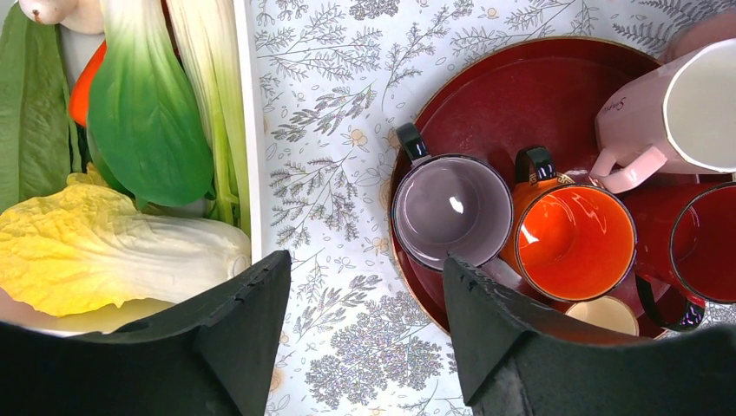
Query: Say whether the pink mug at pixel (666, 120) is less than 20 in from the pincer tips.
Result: yep
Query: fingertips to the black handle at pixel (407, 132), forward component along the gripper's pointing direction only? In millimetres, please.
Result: 151
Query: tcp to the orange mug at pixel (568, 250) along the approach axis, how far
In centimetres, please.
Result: 10.8
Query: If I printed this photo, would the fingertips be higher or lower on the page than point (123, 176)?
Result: lower
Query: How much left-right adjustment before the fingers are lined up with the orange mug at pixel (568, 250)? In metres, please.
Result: 0.183 to the right
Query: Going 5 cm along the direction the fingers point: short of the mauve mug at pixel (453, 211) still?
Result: yep
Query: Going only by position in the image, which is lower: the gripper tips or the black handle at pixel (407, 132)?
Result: the gripper tips
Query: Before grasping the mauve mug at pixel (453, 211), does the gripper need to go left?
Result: nope
